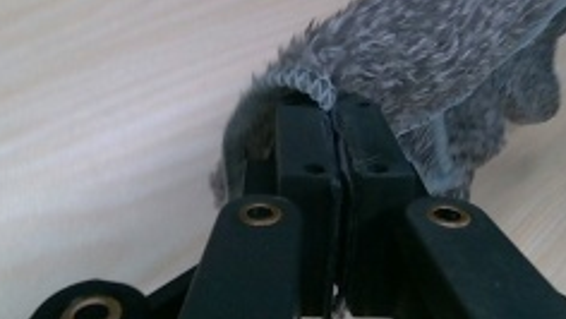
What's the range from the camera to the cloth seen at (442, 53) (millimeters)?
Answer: 147
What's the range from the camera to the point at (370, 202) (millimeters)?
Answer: 82
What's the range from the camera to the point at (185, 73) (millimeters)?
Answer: 251
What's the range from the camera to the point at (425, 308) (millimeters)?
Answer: 75
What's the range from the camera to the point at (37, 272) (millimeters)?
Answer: 183
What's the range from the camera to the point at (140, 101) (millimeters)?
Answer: 234
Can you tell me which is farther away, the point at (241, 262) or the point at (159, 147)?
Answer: point at (159, 147)
